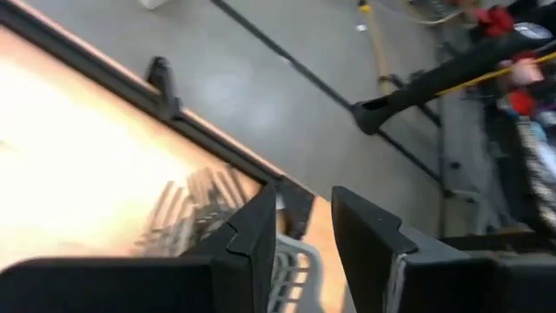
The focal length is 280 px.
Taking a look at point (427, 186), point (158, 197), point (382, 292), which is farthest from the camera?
point (427, 186)

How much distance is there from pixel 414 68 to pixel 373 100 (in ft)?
3.858

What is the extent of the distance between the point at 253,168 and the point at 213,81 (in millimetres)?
1169

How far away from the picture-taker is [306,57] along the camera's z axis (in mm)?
1885

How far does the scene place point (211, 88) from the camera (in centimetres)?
141.3

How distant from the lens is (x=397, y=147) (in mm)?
2123

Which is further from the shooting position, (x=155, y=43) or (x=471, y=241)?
(x=471, y=241)

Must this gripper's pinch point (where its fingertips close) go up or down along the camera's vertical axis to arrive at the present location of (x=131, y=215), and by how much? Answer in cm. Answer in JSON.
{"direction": "down", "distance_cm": 4.3}

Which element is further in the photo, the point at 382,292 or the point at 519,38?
the point at 519,38

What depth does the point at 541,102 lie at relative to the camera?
1521mm

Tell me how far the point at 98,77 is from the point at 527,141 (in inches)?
67.03

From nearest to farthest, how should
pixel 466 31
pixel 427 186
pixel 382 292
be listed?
1. pixel 382 292
2. pixel 427 186
3. pixel 466 31

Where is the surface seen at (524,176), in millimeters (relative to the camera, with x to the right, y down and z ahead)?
(1051, 96, 1186)

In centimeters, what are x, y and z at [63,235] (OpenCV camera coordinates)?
(-19.1, 7.3, 25.1)

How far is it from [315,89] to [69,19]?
1304mm

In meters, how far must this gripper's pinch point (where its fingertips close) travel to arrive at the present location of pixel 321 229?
0.320

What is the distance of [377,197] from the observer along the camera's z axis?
182.2cm

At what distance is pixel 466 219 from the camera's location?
7.510ft

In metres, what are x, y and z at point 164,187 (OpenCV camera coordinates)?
(-0.124, 0.037, 0.313)

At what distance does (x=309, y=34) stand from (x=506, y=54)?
3.743ft

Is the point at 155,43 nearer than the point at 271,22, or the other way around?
the point at 155,43

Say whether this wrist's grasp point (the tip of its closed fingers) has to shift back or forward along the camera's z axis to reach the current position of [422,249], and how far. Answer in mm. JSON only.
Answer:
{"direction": "back", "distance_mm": 48}

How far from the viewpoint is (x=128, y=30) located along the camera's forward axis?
126.2 centimetres

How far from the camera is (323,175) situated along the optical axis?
1633 mm

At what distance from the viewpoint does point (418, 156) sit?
2220 mm

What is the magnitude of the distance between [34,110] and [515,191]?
1.557m

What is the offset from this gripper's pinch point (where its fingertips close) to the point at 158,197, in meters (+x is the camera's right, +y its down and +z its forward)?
(-0.139, 0.029, 0.196)
